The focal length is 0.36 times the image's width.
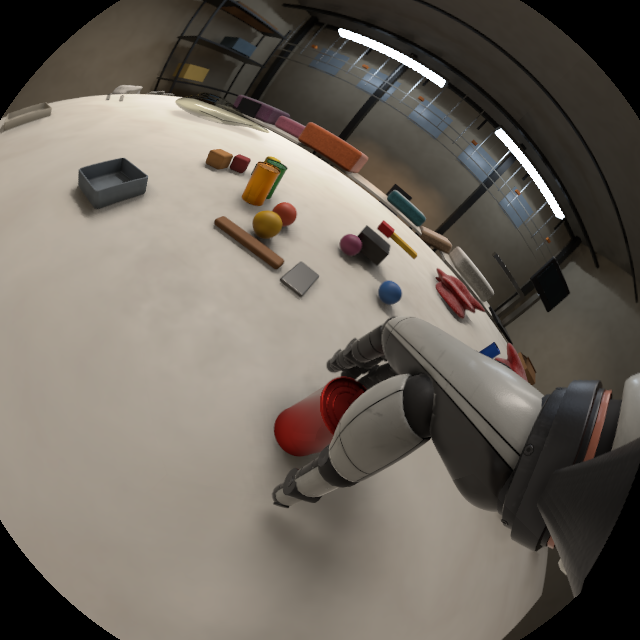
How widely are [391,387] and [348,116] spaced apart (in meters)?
6.763

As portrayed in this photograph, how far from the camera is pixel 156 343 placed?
0.207 meters

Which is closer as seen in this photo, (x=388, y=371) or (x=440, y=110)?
(x=388, y=371)

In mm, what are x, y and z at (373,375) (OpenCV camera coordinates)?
(64, 66, 260)

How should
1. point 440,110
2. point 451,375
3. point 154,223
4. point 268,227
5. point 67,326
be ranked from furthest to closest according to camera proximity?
point 440,110
point 268,227
point 154,223
point 67,326
point 451,375

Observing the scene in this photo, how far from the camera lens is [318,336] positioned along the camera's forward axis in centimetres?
35.9

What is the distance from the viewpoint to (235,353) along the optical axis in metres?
0.261

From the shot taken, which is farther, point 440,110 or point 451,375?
point 440,110

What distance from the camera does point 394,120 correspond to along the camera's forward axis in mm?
3928

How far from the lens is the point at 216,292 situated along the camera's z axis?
295 mm

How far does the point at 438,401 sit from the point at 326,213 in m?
0.765

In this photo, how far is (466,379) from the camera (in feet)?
0.244

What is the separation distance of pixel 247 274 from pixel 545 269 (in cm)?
305.8

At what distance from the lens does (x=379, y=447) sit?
0.092m

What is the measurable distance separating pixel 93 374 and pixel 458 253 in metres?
4.151

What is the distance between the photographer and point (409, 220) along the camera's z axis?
3120 mm

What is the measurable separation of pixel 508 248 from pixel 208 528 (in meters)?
7.302

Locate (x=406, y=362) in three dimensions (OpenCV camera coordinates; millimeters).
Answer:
(47, 23, 115)

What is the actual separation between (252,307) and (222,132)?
3.784 ft

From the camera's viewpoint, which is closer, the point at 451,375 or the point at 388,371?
the point at 451,375

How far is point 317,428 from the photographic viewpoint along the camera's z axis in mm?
171

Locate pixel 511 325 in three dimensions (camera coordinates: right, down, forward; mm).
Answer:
(5177, 149, 4621)

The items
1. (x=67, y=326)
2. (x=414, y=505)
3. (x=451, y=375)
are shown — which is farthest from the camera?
(x=414, y=505)
